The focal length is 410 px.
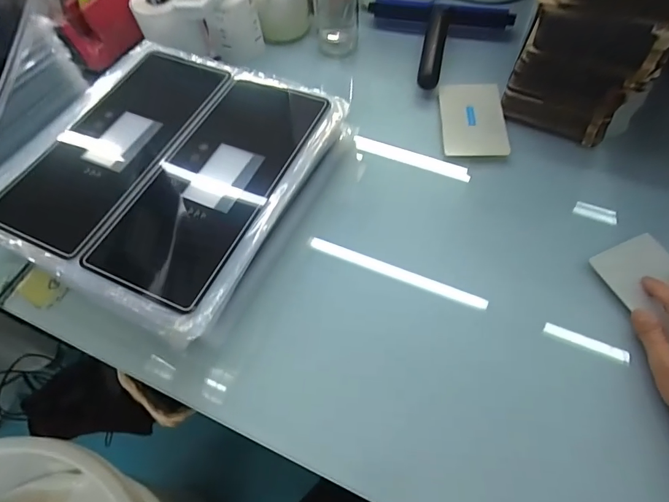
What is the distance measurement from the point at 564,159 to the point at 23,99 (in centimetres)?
84.4

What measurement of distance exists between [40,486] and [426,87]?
3.082 ft

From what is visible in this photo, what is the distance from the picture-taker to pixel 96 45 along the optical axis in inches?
24.31

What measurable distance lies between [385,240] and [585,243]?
1.428ft

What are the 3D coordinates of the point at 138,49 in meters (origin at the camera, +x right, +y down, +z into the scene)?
(-0.255, -0.262, 0.531)

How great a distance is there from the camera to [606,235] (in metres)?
0.679

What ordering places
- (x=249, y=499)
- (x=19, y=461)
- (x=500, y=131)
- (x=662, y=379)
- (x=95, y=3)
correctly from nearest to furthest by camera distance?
(x=662, y=379) < (x=500, y=131) < (x=95, y=3) < (x=19, y=461) < (x=249, y=499)

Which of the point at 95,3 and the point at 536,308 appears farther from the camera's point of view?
the point at 536,308

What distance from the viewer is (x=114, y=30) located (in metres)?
0.613

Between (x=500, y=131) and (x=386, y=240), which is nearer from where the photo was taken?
(x=500, y=131)

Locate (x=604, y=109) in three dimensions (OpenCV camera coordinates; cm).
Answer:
(32.3, -16.9, 48.7)

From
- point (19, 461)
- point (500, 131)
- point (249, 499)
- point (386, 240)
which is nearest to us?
point (500, 131)

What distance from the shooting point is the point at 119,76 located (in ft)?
1.694

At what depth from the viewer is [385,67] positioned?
0.617 meters

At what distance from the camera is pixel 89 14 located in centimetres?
59.5

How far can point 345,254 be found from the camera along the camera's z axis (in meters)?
0.853

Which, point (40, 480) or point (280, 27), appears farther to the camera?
point (40, 480)

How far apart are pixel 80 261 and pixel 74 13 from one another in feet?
1.478

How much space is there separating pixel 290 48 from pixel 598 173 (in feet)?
1.803

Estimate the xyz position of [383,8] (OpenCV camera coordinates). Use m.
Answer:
(0.075, -0.375, 0.632)

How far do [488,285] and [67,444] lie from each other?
82.2 centimetres

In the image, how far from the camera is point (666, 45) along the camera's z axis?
0.391 metres

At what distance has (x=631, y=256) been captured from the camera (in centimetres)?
44.8
